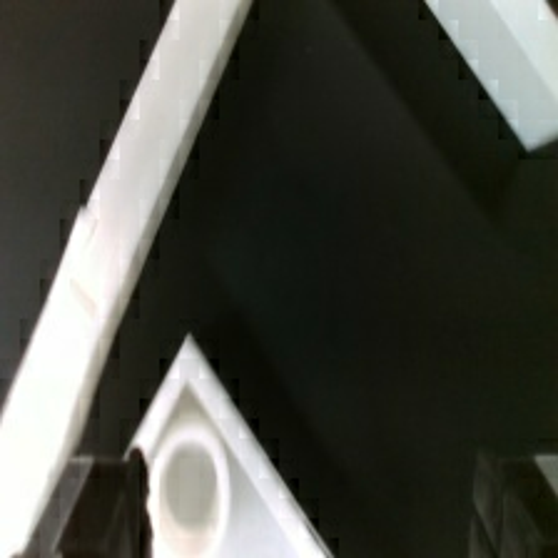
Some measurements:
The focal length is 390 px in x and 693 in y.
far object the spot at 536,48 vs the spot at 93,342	spot at 536,48
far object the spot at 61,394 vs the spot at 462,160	spot at 462,160
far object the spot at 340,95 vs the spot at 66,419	spot at 340,95
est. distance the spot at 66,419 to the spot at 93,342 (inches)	0.7
